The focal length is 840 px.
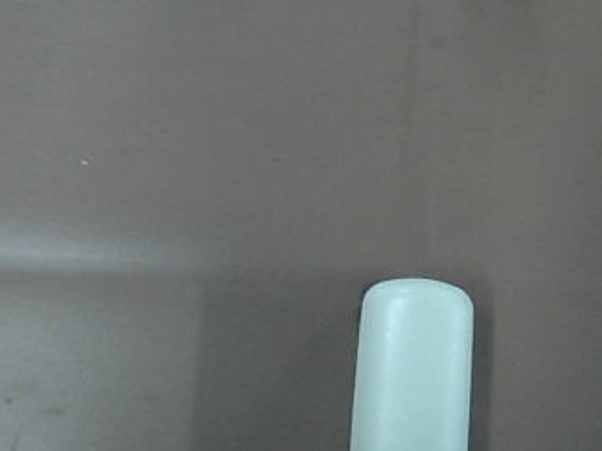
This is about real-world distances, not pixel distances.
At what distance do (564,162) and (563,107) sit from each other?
0.02 metres

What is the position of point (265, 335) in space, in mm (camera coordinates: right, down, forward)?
(-14, 45, 338)

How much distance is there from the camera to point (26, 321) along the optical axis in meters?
0.34

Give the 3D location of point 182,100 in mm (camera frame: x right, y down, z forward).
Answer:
(-50, -52, 358)

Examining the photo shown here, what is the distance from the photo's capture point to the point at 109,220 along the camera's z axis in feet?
1.14

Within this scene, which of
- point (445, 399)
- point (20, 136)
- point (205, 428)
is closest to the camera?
point (445, 399)

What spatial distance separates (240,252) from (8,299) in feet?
0.32

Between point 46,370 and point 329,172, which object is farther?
point 329,172

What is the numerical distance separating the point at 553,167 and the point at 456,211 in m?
0.05

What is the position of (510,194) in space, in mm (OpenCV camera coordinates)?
(87, -13, 356)

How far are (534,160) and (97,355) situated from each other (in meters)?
0.20

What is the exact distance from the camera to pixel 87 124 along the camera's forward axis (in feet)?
1.16

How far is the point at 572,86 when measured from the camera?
1.208ft

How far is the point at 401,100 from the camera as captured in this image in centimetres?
36.3

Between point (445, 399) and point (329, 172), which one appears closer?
point (445, 399)

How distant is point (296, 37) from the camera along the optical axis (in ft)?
1.20

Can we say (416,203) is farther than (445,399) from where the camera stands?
Yes

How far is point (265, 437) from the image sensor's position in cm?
32.9

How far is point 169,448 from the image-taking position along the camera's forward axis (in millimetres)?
327

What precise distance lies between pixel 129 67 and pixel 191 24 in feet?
0.11

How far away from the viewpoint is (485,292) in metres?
0.35

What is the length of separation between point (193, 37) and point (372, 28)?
7.7 cm

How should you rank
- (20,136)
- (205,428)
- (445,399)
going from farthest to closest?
1. (20,136)
2. (205,428)
3. (445,399)
